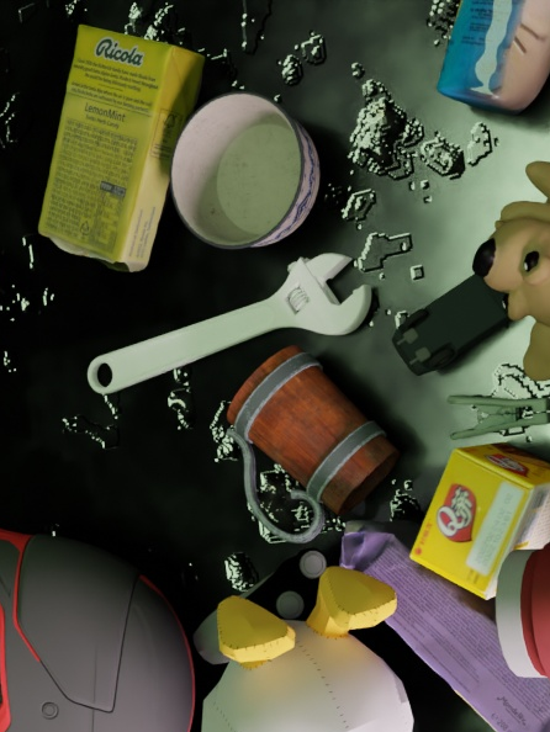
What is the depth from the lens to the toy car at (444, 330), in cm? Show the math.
Opposite edges: (402, 359), (504, 294)
Actual size parallel to the image plane: about 8.7 cm
Size in the image = sqrt((504 - 402)^2 + (359 - 294)^2) = 121 px
Focal length: about 1130 px
Depth = focal length * actual size / size in the image = 1130 * 8.7 / 121 = 81.2 cm
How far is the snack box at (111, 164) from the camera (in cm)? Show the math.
Opposite edges: (144, 38), (95, 260)
Actual size parallel to the image plane: about 18.5 cm
Size in the image = sqrt((144 - 95)^2 + (260 - 38)^2) = 227 px
Depth = focal length * actual size / size in the image = 1130 * 18.5 / 227 = 92.1 cm
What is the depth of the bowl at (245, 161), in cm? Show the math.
Opposite edges: (244, 92), (244, 248)
Actual size parallel to the image plane: about 11.9 cm
Size in the image = 248 - 92 = 156 px
Depth = focal length * actual size / size in the image = 1130 * 11.9 / 156 = 86.2 cm
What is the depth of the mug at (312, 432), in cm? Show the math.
Opposite edges: (238, 390), (352, 509)
Actual size parallel to the image plane: about 12.4 cm
Size in the image = sqrt((352 - 238)^2 + (509 - 390)^2) = 165 px
Depth = focal length * actual size / size in the image = 1130 * 12.4 / 165 = 84.9 cm
